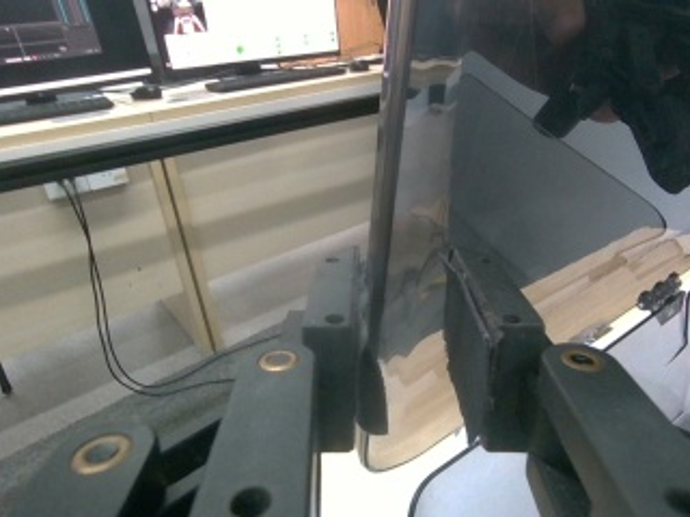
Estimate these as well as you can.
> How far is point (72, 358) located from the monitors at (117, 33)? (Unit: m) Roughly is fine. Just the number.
1.0
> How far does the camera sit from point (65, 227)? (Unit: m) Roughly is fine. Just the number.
1.1
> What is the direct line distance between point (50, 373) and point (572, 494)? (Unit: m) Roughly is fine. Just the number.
1.7
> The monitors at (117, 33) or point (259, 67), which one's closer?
monitors at (117, 33)
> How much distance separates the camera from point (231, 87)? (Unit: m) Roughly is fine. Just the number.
1.3
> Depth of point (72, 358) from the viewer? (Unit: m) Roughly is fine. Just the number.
1.5
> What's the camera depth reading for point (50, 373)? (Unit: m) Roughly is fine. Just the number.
1.4
